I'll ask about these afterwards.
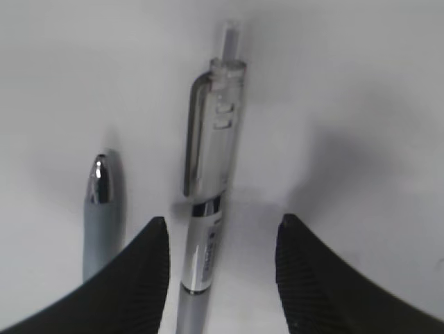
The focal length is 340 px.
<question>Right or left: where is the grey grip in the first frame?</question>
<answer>Left</answer>
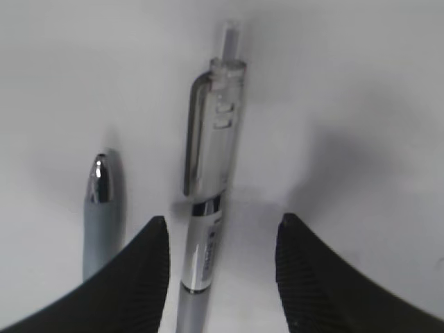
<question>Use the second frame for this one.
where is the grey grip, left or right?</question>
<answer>Left</answer>
